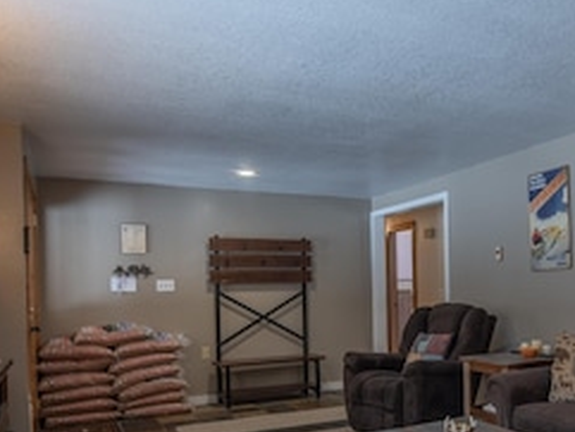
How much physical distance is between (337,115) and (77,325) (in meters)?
3.76

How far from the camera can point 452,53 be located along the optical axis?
298 cm

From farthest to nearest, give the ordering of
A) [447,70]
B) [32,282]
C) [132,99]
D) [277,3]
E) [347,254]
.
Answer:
[347,254]
[32,282]
[132,99]
[447,70]
[277,3]

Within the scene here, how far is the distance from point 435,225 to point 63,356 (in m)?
3.99

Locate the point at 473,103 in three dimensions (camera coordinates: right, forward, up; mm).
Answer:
(1127, 3694, 670)

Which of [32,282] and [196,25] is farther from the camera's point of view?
[32,282]

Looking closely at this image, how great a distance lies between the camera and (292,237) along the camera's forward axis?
7240 millimetres

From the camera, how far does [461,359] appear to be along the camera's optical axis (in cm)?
440

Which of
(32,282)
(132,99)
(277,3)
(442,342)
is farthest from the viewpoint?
(32,282)

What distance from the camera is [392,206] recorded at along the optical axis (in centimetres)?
690

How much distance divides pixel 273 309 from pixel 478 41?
476cm

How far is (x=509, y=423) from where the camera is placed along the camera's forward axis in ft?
10.8

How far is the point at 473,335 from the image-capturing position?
4619 mm

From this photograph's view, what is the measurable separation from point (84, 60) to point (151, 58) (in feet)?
1.04

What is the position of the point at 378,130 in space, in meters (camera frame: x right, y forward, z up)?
(0.66, 4.38, 0.58)

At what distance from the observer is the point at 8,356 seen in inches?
174

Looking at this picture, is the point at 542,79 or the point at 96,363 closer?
the point at 542,79

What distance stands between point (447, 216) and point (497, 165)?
0.84 m

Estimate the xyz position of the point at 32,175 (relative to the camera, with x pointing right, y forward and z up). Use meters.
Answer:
(-2.02, 6.13, 0.28)

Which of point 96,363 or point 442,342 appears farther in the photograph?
point 96,363

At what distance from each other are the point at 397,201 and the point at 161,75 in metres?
3.78

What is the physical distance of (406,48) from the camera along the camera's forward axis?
297 centimetres

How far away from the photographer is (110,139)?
16.5 feet
